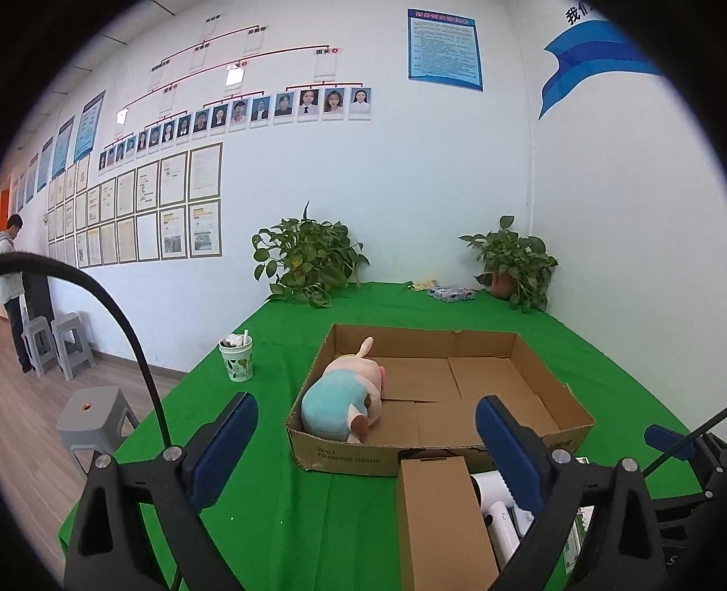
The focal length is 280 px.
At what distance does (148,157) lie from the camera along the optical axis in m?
1.23

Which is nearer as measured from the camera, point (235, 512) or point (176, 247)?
point (235, 512)

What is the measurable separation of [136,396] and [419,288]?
197.2cm

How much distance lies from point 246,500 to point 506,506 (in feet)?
1.07

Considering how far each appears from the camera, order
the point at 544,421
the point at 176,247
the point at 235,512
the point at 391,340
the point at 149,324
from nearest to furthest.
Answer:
the point at 235,512, the point at 544,421, the point at 391,340, the point at 176,247, the point at 149,324

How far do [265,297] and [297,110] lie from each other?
1064 mm

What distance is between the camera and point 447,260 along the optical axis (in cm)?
139.5

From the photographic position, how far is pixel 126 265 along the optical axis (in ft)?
4.89

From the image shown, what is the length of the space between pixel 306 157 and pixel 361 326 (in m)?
1.08

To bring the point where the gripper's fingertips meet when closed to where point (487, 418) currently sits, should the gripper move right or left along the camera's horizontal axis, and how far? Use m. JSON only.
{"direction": "right", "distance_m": 0.046}

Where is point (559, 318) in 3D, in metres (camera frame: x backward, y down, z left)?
(-1.019, -0.001, -0.841)

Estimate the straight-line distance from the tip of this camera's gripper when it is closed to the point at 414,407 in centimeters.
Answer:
39.9

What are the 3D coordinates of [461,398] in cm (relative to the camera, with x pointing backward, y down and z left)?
(-51.9, 15.9, -18.9)

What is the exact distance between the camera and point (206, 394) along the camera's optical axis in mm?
502

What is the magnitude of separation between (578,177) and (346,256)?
1094mm

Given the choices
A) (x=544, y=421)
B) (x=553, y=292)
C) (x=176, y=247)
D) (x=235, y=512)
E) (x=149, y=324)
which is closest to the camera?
(x=235, y=512)

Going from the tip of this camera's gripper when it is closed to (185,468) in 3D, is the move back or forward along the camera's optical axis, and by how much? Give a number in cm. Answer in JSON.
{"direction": "back", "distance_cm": 7.2}

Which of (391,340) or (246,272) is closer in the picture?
(391,340)

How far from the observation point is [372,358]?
67.4 centimetres

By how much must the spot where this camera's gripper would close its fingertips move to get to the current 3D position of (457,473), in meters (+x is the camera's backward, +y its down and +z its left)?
(-0.155, 0.148, -0.108)

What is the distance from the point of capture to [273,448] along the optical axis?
0.39 m

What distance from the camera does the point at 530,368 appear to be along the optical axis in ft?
1.83

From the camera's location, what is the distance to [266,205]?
134.9cm

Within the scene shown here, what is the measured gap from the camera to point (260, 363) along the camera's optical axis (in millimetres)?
632

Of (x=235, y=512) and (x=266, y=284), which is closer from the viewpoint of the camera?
(x=235, y=512)

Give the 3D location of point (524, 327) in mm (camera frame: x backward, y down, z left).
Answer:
(-928, 31, -584)

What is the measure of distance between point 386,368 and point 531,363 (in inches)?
13.28
